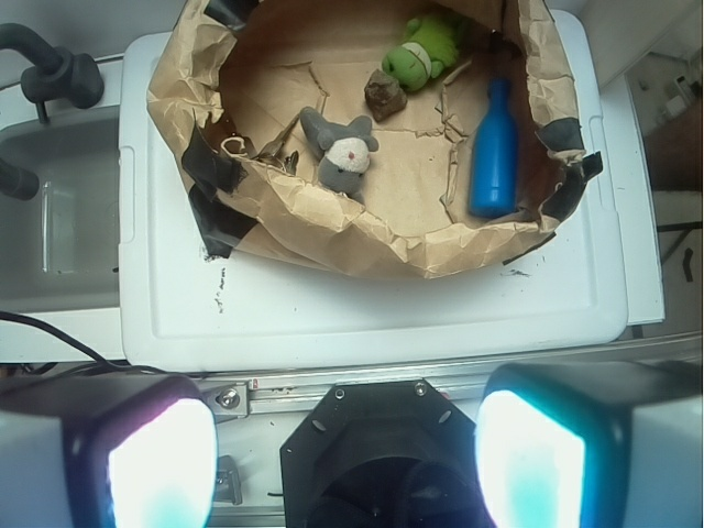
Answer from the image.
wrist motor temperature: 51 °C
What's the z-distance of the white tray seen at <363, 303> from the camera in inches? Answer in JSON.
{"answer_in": 11.3}
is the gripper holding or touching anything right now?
no, nothing
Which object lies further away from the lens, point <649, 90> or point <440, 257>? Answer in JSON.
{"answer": "point <649, 90>"}
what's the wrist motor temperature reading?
51 °C
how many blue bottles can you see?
there is one blue bottle.
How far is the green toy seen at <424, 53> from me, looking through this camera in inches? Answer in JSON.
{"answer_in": 10.6}
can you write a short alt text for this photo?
a view from above of a crumpled brown paper container with plush toys and a few other items inside, sitting on a white surface beside a sink.
